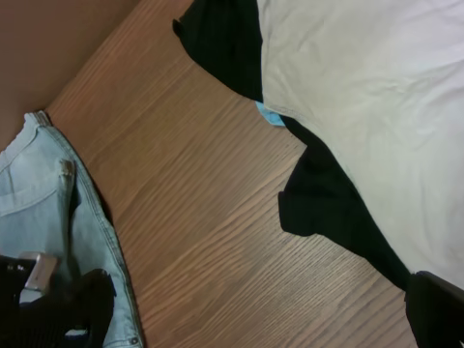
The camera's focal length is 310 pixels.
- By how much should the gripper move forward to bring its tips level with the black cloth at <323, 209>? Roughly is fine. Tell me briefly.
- 9 inches more.
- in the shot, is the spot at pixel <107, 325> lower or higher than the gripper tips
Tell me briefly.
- In the shot, the spot at pixel <107, 325> appears lower than the gripper tips.
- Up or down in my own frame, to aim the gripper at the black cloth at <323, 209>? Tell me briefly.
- Shift down.
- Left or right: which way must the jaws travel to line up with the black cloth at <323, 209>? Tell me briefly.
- Right!
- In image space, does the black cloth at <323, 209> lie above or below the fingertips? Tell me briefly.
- In the 2D image, the black cloth at <323, 209> is above the fingertips.
